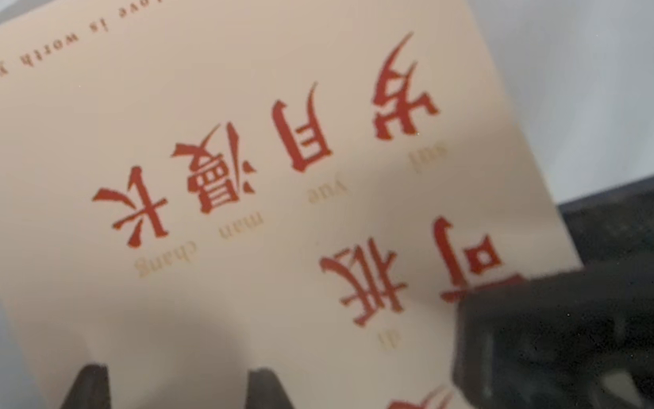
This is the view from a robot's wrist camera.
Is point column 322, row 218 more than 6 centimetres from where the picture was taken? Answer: yes
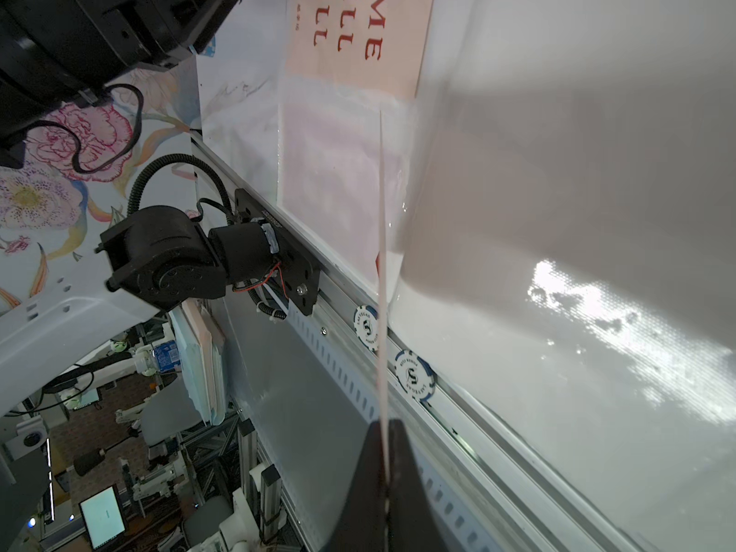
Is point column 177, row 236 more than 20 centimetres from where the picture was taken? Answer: yes
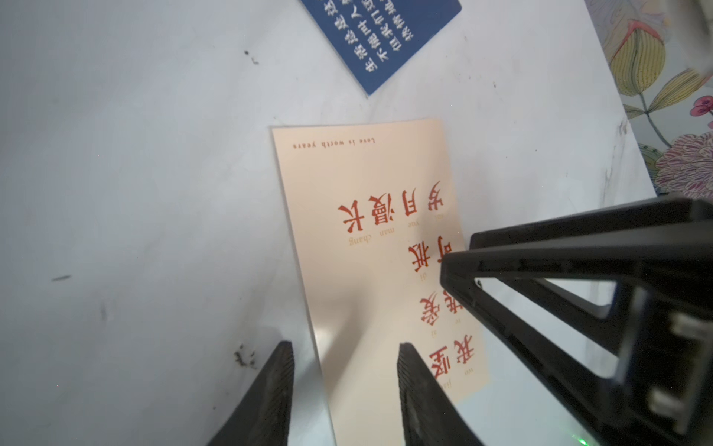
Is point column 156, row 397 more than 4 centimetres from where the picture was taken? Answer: yes
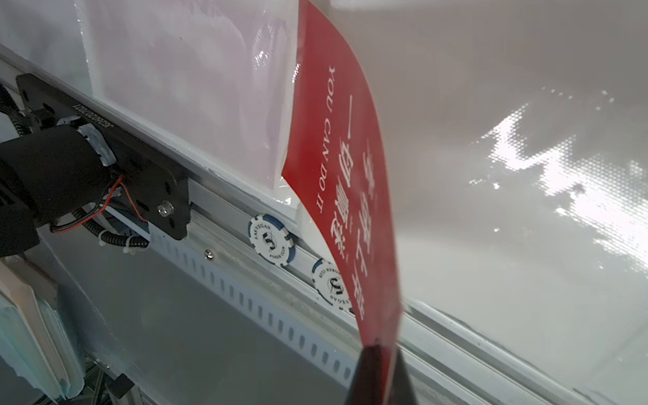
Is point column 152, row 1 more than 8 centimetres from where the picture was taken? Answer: yes
